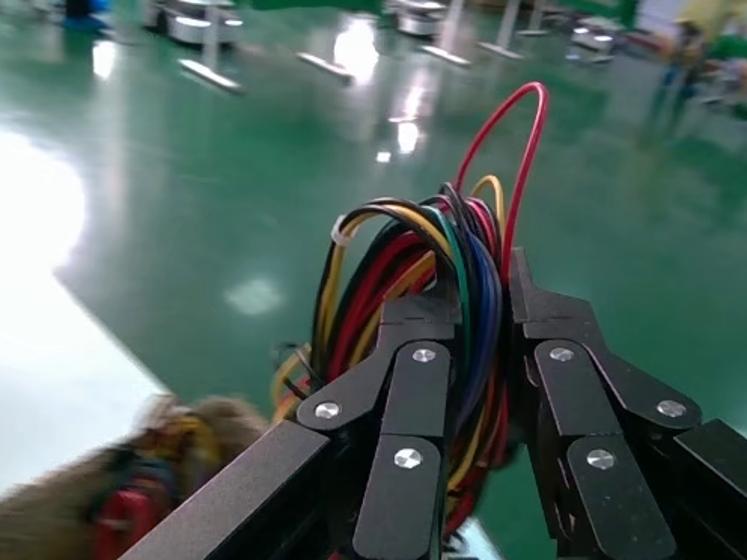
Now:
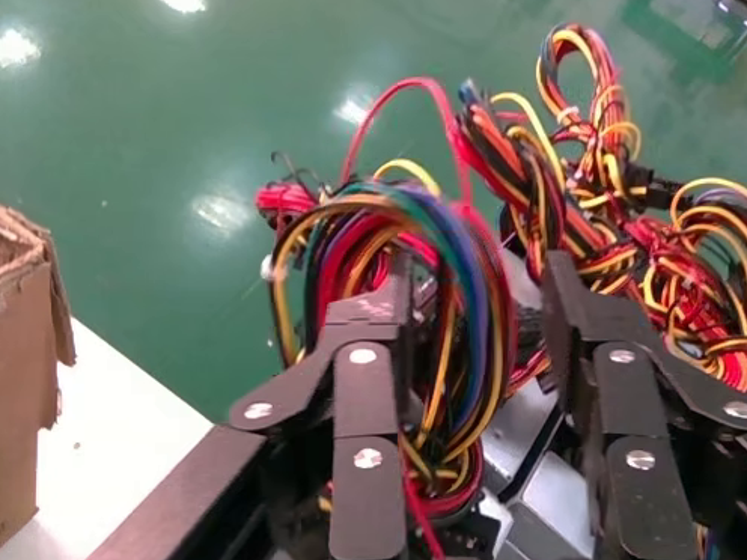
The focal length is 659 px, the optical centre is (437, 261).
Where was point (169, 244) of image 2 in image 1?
hidden
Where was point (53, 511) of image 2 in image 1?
out of view
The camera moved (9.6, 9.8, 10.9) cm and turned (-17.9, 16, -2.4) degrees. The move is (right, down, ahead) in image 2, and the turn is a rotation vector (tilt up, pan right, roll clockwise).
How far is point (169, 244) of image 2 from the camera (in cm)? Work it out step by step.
Same point in image 1: hidden, so can't triangulate
Estimated depth ≈ 137.4 cm
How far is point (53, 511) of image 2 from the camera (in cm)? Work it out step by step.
Same point in image 1: out of view, so can't triangulate
Estimated depth ≈ 45.7 cm
